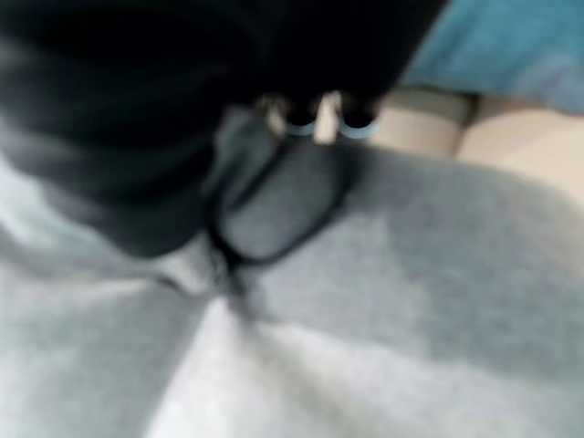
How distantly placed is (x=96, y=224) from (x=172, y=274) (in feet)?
0.099

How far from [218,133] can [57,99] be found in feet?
0.149

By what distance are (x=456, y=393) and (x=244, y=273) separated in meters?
0.079

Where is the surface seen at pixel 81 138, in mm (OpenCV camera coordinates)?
(-35, -17, 52)

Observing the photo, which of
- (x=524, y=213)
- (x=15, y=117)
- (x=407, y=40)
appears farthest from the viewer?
(x=524, y=213)

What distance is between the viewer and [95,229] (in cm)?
7.2

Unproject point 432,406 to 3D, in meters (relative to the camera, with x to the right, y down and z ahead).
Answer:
(0.049, 0.055, 0.092)

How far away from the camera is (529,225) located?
0.108 m

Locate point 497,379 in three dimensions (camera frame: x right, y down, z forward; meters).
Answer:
(0.070, 0.047, 0.091)

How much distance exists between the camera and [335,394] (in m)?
0.095

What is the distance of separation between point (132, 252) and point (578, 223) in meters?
0.157

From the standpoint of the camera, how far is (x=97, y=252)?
0.102m

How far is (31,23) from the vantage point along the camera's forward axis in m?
0.038

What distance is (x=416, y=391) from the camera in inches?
3.69

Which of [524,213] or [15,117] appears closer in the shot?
[15,117]

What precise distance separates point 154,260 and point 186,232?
0.015 m

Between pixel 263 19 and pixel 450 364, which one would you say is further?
pixel 450 364

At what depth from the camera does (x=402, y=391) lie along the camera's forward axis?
9.4 centimetres

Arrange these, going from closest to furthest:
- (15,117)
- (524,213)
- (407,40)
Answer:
(15,117)
(407,40)
(524,213)

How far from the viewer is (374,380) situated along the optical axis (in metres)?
0.096

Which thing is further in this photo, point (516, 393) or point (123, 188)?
point (516, 393)

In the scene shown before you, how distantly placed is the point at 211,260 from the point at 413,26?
84 mm

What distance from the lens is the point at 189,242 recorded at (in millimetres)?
87
